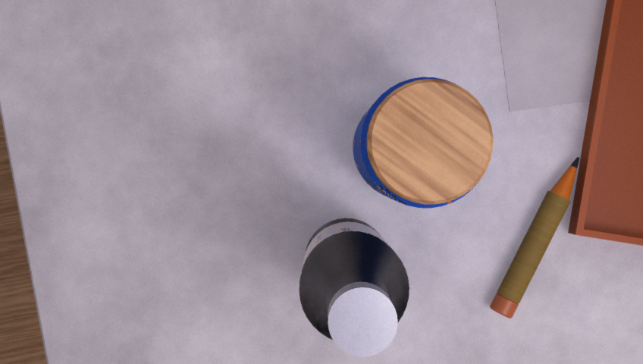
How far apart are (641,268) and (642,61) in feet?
0.48

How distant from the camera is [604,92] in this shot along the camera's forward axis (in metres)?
0.56

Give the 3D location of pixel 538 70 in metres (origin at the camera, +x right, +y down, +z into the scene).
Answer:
(0.154, -0.079, 0.578)

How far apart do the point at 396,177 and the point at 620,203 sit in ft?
0.72

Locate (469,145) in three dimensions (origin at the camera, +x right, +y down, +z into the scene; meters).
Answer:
(0.080, -0.020, 0.439)

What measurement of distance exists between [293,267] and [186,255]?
77mm

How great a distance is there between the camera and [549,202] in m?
0.57

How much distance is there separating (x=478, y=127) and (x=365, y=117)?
0.06 meters

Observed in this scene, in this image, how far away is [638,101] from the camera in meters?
0.57

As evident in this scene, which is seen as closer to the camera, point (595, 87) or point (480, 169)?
point (480, 169)

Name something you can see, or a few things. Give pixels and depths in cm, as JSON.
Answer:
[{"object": "marker", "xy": [534, 244], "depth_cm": 56.5}]

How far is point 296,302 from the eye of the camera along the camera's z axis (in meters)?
0.58

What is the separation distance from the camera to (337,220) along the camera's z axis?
56.9cm

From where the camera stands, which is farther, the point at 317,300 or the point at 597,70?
the point at 597,70

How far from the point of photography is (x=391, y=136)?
439mm

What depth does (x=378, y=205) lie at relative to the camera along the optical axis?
1.907 feet

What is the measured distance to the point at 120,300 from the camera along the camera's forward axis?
0.58 meters
